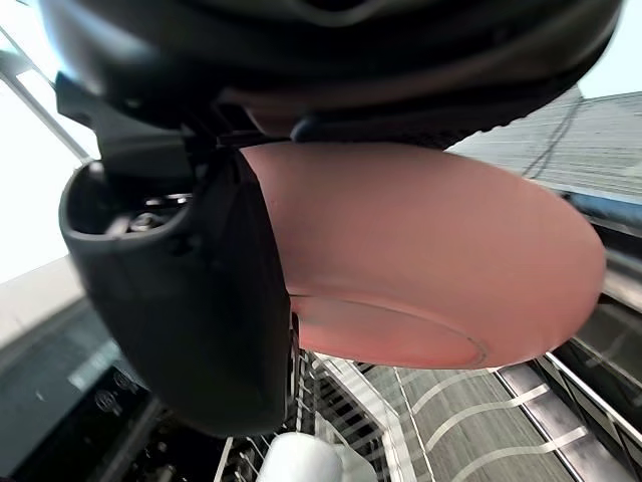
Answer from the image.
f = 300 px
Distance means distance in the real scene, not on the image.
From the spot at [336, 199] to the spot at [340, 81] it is 0.034 meters.
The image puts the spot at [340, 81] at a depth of 0.046 meters.
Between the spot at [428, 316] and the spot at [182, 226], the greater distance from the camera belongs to the spot at [428, 316].
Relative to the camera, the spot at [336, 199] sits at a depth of 0.078 meters.
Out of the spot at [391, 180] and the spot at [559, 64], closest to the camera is the spot at [559, 64].
